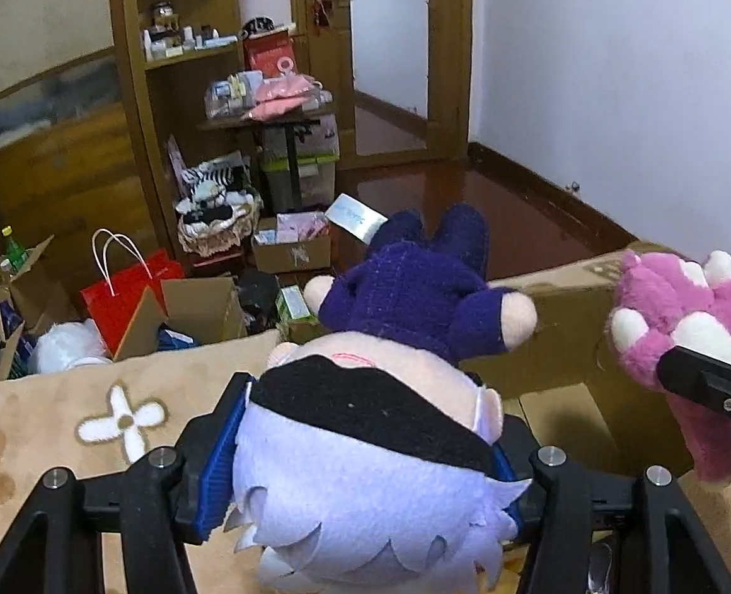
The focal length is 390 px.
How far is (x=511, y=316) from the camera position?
0.09m

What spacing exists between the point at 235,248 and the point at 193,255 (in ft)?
0.45

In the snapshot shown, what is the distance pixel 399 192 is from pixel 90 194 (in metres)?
1.30

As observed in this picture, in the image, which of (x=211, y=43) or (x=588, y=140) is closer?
(x=211, y=43)

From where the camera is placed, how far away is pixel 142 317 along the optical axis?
67.0 cm

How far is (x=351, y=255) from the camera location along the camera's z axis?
1.30m

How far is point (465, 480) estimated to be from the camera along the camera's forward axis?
0.217ft

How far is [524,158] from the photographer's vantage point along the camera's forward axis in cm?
169.6

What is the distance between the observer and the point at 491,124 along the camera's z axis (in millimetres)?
1853

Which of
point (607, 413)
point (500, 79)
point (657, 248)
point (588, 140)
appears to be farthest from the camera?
point (500, 79)

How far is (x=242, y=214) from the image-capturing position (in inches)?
44.04

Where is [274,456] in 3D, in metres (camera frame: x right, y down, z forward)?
(-0.018, 0.032, 0.071)

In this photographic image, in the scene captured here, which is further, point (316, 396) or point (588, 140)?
point (588, 140)

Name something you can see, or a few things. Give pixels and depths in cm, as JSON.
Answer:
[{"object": "red paper bag", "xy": [127, 290], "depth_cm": 69.0}, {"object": "plush doll", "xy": [379, 436], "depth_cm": 6.9}, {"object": "open cardboard box", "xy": [561, 348], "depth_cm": 26.4}]

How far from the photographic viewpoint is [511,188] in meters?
1.80

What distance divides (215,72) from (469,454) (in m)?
1.40

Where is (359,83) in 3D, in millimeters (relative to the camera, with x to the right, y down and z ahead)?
(-25, -1040, 1699)

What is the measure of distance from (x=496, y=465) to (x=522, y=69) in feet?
6.30
